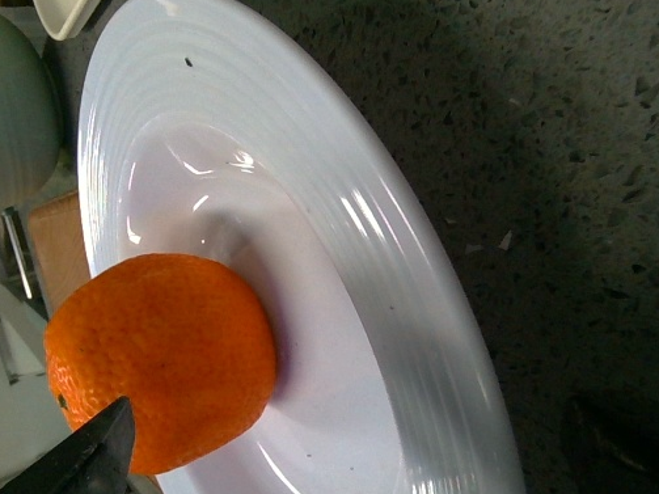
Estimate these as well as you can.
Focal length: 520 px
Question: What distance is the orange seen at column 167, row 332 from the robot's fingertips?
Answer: Around 72 millimetres

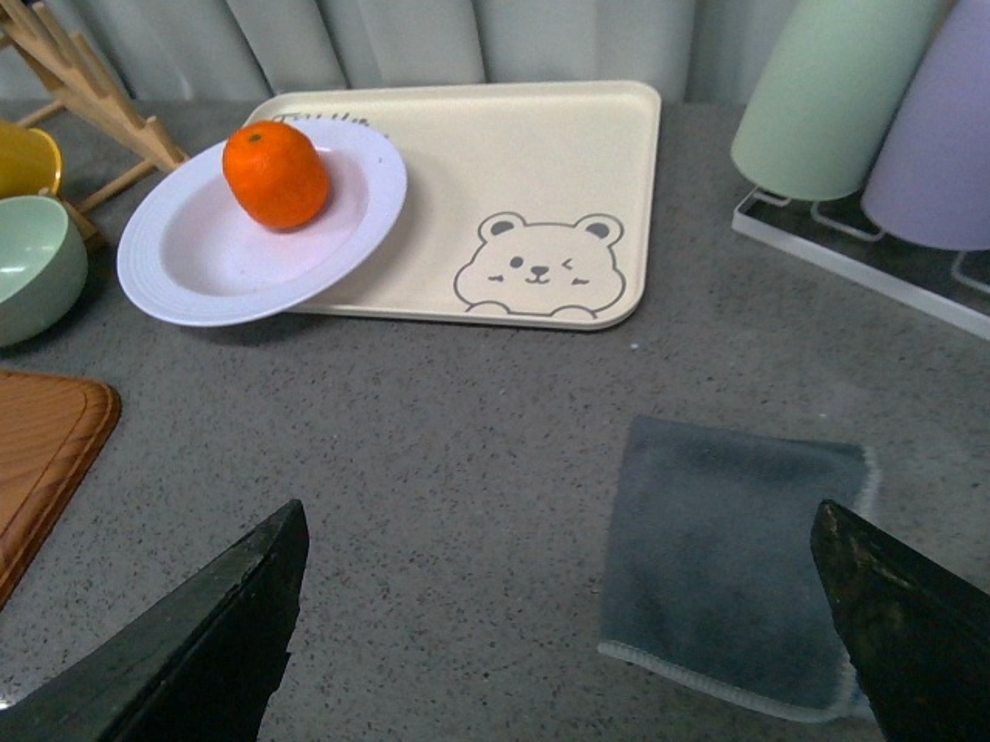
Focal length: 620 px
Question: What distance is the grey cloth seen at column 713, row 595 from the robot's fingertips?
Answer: Around 217 millimetres

